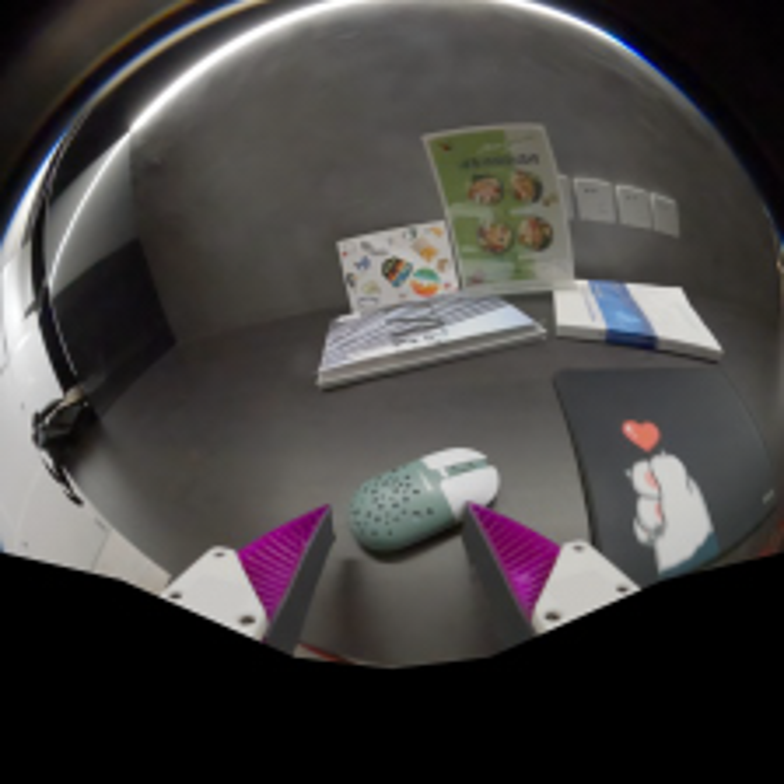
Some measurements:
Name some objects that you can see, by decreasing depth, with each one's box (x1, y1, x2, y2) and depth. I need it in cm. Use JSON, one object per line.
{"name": "white card with stickers", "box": [336, 220, 458, 312], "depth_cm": 54.5}
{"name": "green menu brochure", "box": [424, 122, 574, 294], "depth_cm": 39.5}
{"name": "white wall socket", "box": [574, 178, 616, 224], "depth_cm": 39.4}
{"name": "green and white computer mouse", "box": [350, 448, 500, 553], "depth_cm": 17.1}

